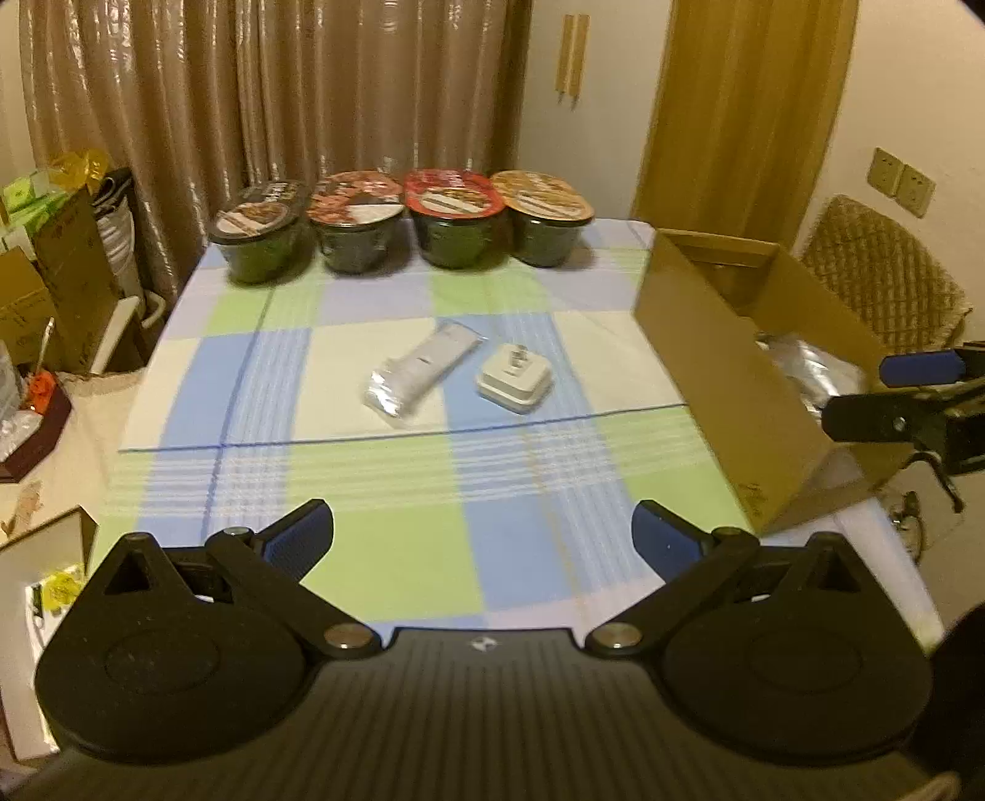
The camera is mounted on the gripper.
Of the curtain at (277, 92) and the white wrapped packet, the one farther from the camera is the curtain.
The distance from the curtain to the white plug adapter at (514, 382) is 1.327 m.
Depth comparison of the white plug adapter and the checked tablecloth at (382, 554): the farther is the white plug adapter.
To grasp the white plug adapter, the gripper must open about 0.068 m.
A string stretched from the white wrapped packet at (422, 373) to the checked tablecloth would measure 0.186 m.
